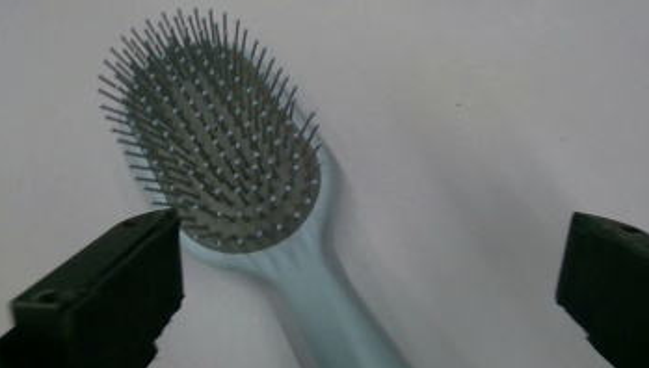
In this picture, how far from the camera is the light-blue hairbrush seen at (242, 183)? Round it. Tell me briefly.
I'd say 0.16 metres.
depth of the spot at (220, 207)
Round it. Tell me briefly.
Maybe 0.16 metres.
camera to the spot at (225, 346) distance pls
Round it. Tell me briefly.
That's 0.16 metres.
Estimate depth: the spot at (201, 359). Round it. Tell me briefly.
Looks like 0.16 metres.
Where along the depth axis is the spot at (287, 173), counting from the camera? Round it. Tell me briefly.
It's about 0.16 metres away.
